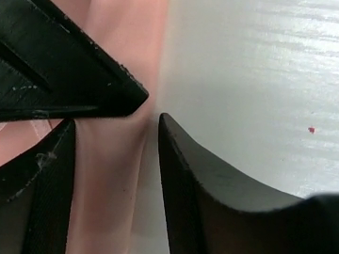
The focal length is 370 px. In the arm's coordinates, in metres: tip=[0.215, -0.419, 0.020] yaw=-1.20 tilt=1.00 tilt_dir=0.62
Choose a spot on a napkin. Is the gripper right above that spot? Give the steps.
Napkin: pixel (128, 0)
Where the gripper would land: (119, 122)
Gap right in the image: about 0.007 m
Gap up in the image: about 0.050 m
Image right, in the arm's axes = (cos(yaw), sin(yaw)) = (cos(-1.20), sin(-1.20)) = (0.362, -0.932)
Image up, in the arm's axes = (-sin(yaw), cos(yaw)) = (0.932, 0.362)
Move = gap right * image right + gap up * image up = 0.007 * (0.362, -0.932) + 0.050 * (0.932, 0.362) = (0.049, 0.012) m
Target = tip + move = (0.215, -0.419) + (0.049, 0.012) = (0.264, -0.407) m
Length of the move = sqrt(0.049^2 + 0.012^2) = 0.050 m
Lined up (within 0.02 m)? 0.050 >= 0.02, so no
